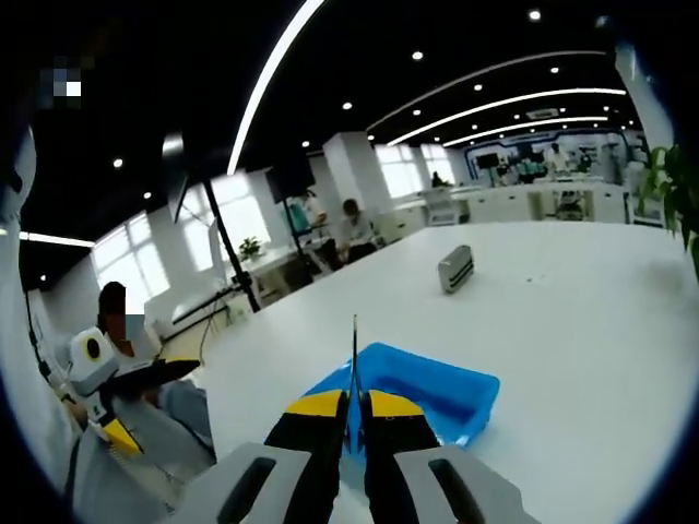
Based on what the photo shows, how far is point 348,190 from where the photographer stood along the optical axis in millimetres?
4188

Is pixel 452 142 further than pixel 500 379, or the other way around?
pixel 452 142

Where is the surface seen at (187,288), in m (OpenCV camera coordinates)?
(-3.052, 0.161, 3.461)

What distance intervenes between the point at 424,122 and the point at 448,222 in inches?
126.63

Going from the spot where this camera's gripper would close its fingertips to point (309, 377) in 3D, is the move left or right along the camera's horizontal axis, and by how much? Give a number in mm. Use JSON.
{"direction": "left", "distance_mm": 72}

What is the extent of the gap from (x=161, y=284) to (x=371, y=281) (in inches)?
171.72

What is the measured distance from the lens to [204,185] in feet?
2.433

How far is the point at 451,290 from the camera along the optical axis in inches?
17.16

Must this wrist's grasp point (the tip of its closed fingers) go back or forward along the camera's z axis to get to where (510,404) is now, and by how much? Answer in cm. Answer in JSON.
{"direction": "forward", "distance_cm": 4.6}

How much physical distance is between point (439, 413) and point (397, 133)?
598.8 centimetres

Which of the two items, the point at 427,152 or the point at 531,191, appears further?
the point at 427,152

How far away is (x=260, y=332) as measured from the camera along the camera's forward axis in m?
0.558

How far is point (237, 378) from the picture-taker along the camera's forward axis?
377 millimetres

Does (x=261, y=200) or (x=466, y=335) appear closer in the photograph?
(x=466, y=335)

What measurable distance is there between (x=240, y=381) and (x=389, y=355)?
28.9 cm

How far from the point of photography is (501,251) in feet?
1.804

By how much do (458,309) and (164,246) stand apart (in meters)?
4.626

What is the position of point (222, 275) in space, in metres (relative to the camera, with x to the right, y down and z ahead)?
(-0.465, -0.016, 0.728)

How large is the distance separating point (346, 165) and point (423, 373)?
4.284m

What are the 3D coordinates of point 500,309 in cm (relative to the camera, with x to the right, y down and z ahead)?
(24.8, 4.9, 32.8)

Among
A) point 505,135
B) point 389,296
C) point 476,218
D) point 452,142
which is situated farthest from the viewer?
point 452,142

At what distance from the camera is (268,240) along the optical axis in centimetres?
428.2

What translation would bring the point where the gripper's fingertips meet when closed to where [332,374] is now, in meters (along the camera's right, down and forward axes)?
(-0.027, 0.046, 0.121)

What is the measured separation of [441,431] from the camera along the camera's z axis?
17.7 centimetres

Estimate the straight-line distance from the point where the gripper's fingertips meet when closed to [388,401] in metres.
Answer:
0.041

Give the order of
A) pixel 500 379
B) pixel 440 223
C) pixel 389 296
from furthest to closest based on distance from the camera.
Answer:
pixel 440 223, pixel 389 296, pixel 500 379

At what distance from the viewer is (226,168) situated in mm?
3606
